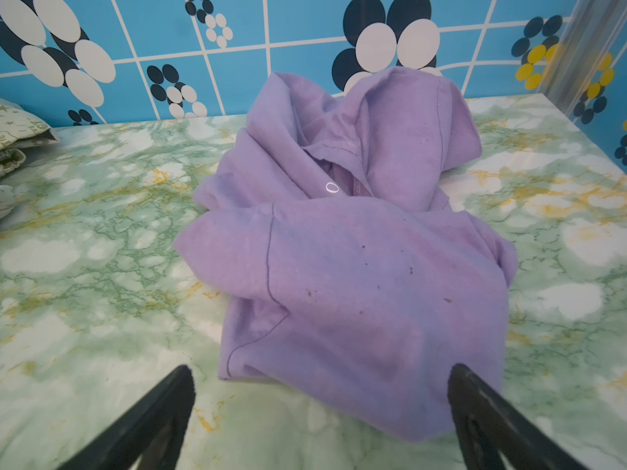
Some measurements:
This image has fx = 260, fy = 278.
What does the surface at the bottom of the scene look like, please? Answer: A green and white marble-patterned surface
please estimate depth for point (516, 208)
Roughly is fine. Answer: That's 9 inches.
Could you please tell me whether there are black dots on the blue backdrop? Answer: Yes, the blue backdrop has black dots on it.
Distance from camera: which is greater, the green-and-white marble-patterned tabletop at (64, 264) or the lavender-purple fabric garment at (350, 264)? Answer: It would be the green-and-white marble-patterned tabletop.
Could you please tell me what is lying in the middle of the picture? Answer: It is a crumpled piece of lavender-purple fabric, which looks like a garment.
